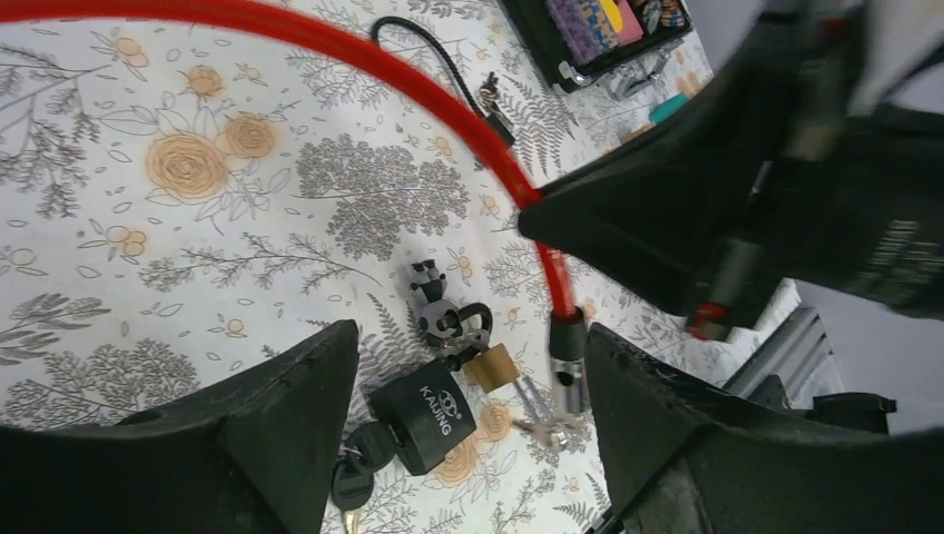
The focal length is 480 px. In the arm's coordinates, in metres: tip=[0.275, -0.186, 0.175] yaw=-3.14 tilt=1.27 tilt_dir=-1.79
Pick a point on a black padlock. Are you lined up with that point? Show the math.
Black padlock: pixel (418, 405)
Spot straight below the gripper: (306, 377)
Offset right in the picture ~ 0.060 m
Offset up in the picture ~ -0.014 m
Picture right, in the arm's axes = (cos(yaw), sin(yaw)) = (cos(-3.14), sin(-3.14)) = (-1.000, -0.002)
Picture up, in the arm's axes = (-sin(yaw), cos(yaw)) = (0.002, -1.000)
Move = offset right * picture right + offset up * picture up = 0.060 * (-1.000, -0.002) + (-0.014) * (0.002, -1.000) = (-0.060, 0.014) m
Goal = tip + move = (0.275, -0.186) + (-0.060, 0.014) = (0.215, -0.172) m
Length of the move = sqrt((-0.060)**2 + 0.014**2) = 0.062 m
Lined up (within 0.02 m)? 0.062 >= 0.02, so no
